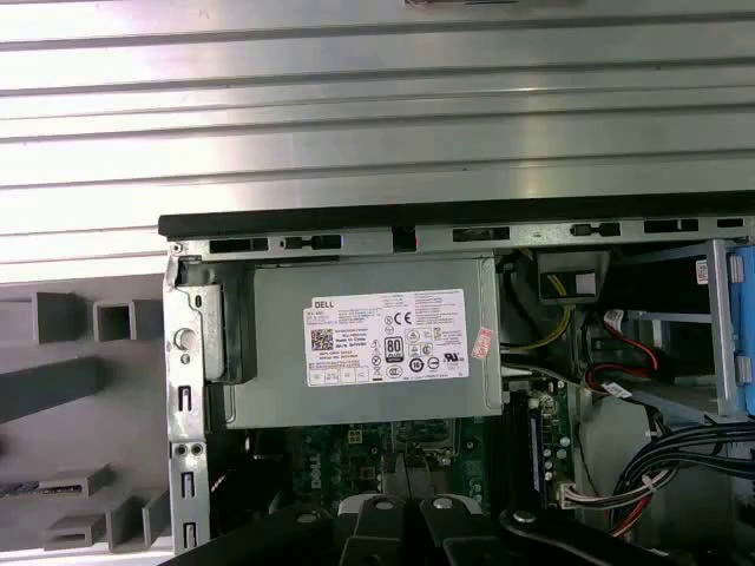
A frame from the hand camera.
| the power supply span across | 7.7 cm |
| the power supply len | 11.6 cm |
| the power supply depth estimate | 22.3 cm |
